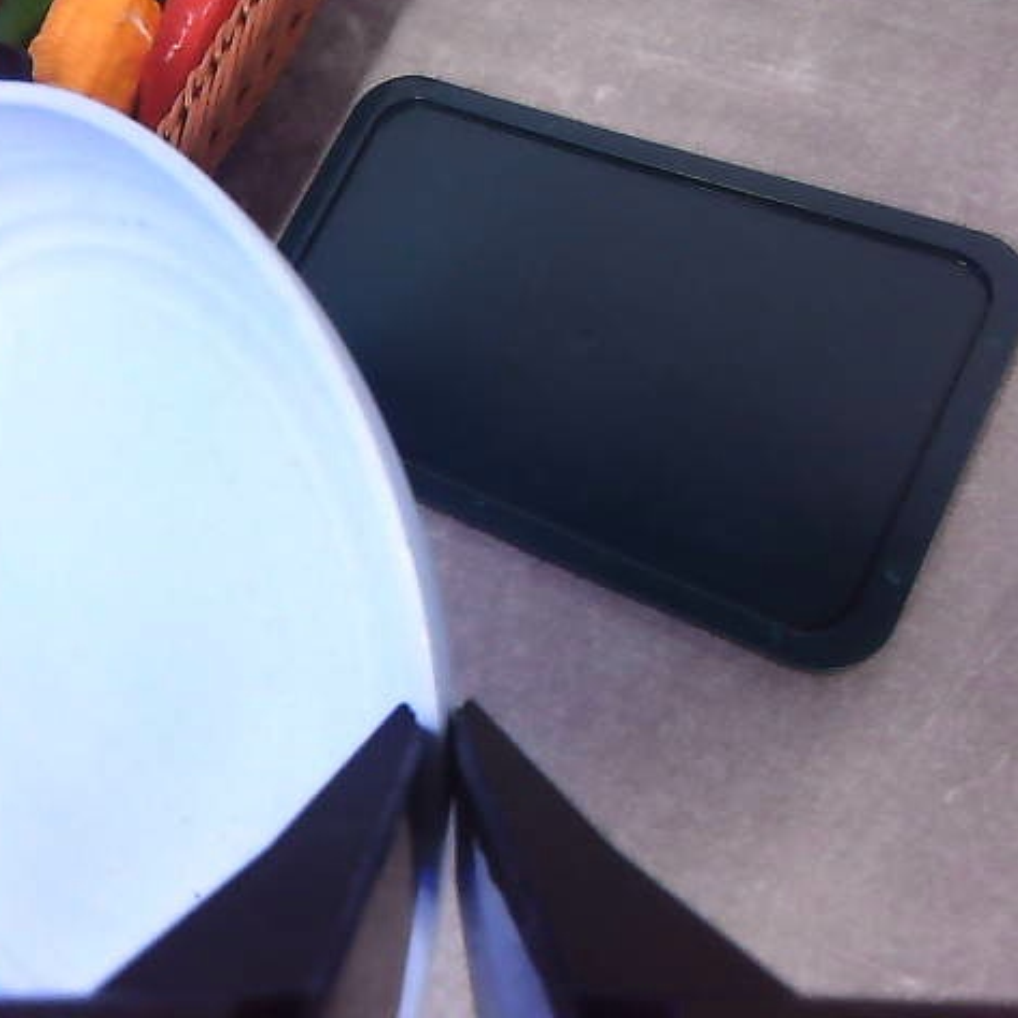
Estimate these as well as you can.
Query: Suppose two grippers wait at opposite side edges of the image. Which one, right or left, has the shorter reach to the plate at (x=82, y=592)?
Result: Left.
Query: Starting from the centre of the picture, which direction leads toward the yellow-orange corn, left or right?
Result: Left.
